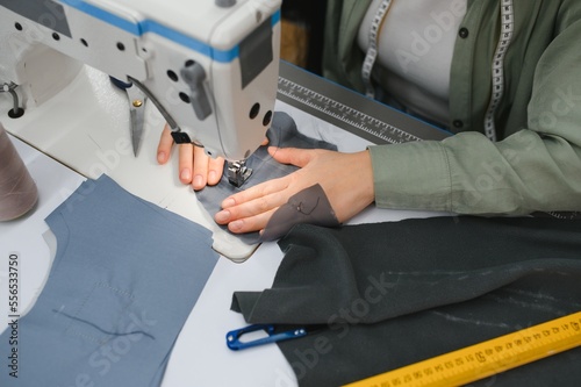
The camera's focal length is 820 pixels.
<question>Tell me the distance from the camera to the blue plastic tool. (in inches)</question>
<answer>34.1 inches</answer>
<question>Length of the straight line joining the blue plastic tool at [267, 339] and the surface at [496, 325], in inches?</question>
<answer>9.8 inches</answer>
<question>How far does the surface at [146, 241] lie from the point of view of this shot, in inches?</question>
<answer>36.5 inches</answer>
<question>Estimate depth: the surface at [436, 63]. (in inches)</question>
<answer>43.5 inches</answer>
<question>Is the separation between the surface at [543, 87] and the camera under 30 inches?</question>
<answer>Nope</answer>
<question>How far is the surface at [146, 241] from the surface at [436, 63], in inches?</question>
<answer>18.2 inches</answer>
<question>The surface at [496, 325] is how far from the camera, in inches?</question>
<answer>34.9 inches</answer>
